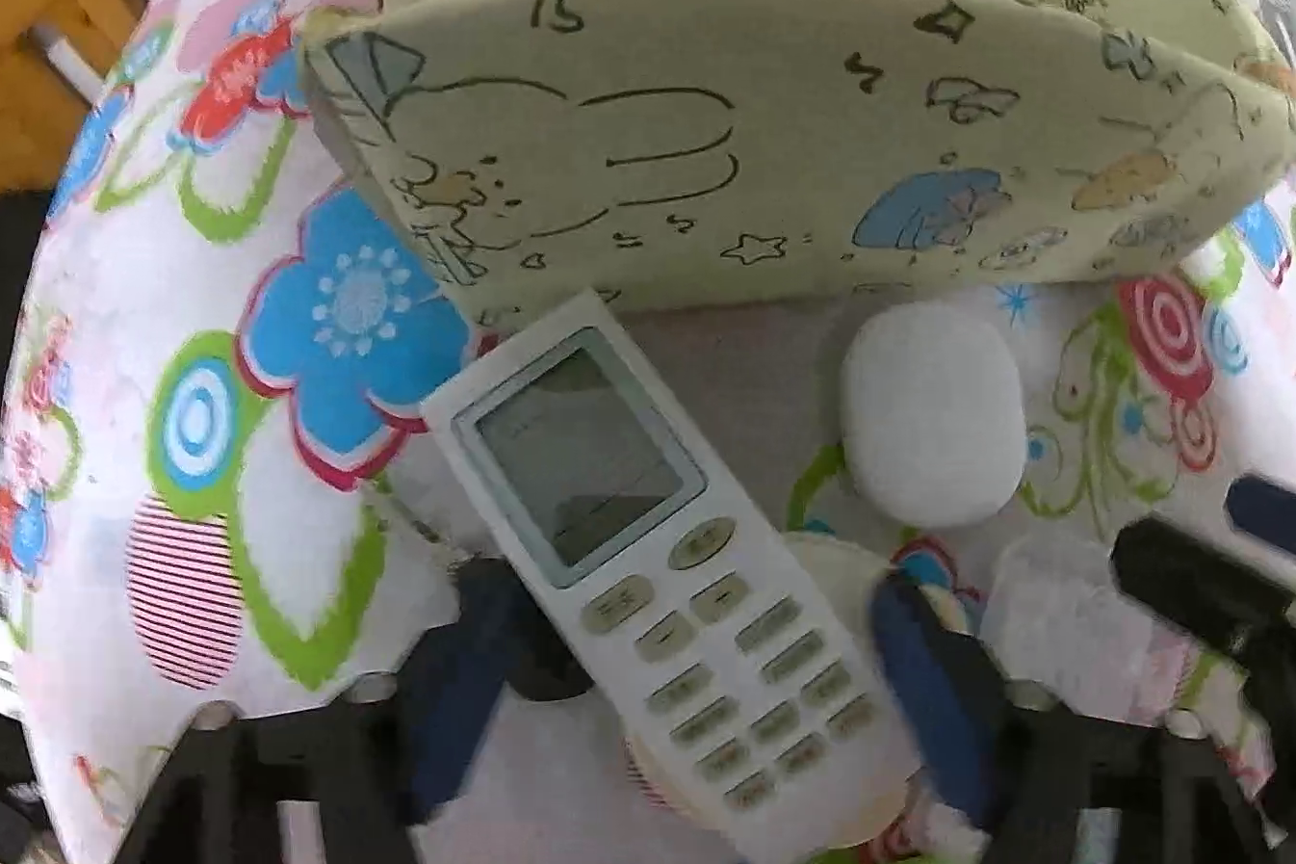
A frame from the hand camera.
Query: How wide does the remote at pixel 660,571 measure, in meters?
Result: 0.043 meters.
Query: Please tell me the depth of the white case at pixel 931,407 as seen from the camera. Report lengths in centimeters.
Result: 12.8 centimeters.
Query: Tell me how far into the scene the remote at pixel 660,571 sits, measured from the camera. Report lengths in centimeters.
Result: 10.4 centimeters.
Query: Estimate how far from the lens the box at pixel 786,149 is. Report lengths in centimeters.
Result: 7.9 centimeters.
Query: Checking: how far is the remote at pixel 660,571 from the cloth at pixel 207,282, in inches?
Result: 6.8 inches.
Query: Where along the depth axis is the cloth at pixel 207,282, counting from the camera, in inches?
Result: 5.5 inches.
